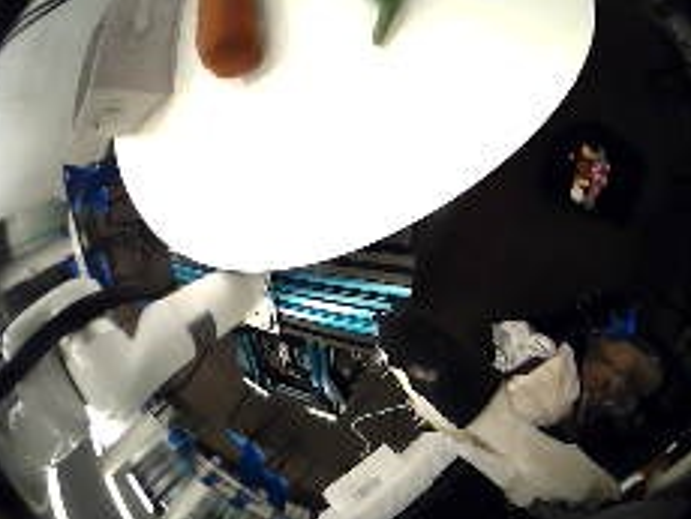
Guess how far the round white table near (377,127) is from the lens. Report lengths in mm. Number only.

196

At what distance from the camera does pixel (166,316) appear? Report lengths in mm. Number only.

243

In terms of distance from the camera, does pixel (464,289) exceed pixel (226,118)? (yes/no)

Yes.

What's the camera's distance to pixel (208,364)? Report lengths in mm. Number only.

2161

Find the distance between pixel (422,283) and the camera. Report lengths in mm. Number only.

1005

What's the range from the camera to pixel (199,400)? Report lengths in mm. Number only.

2754

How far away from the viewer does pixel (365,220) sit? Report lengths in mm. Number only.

232

